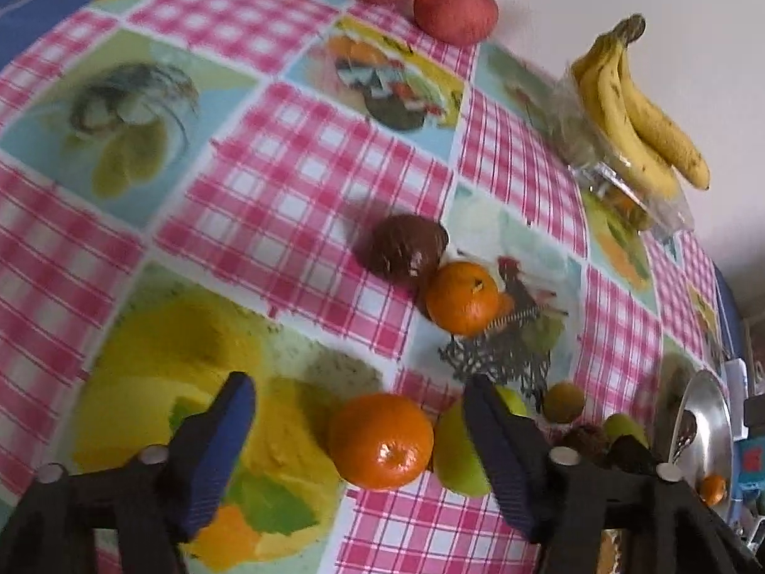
Operator: Always grabbing the rightmost remaining item in view, which of the green fruit at [620, 424] or the wrinkled dark fruit at [404, 254] gets picked second?
Robot: the wrinkled dark fruit
Operator: A shout from the camera bounces off each object. Which of the orange at [379, 436] or the green fruit at [620, 424] sends its echo back slower?
Robot: the green fruit
Operator: Treating the image as a 2D array with row 0 at the bottom, is the wrinkled dark fruit at [404, 254] in a higher-numbered row than the orange at [379, 436]?
Robot: yes
Operator: When painting this scene from back to front, would the orange at [379, 436] be painted before the green fruit at [620, 424]?
Robot: no
Operator: With image x growing to the right, if the target is the wrinkled dark fruit at [404, 254] and the gripper is at the green fruit at [620, 424], is the error (target x minus gripper x) negative or positive?
Robot: negative
